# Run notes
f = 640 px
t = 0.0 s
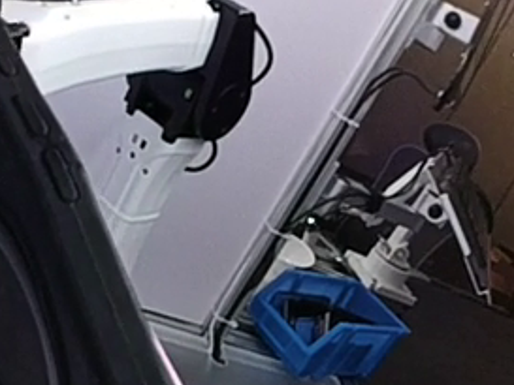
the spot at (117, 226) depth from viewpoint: 22.0 inches
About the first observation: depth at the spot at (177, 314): 36.3 inches
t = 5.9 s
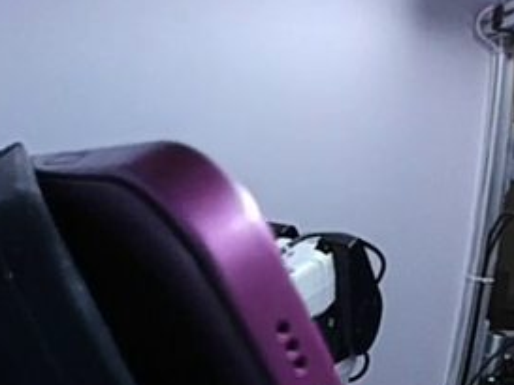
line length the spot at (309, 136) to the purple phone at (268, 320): 30.2 inches
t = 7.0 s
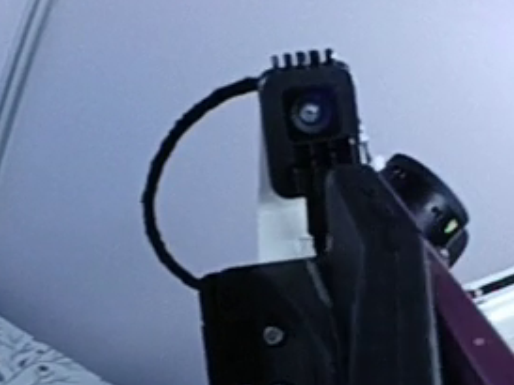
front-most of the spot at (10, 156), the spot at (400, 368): The spot at (400, 368)
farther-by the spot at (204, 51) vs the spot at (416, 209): 20.9 inches
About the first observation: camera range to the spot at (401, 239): 57.8 inches
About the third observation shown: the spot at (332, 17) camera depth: 31.5 inches
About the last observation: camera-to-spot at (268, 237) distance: 10.0 inches
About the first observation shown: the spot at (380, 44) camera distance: 32.1 inches
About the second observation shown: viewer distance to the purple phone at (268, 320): 2.3 inches
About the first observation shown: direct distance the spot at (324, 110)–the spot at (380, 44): 4.5 inches
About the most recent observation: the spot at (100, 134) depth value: 35.3 inches
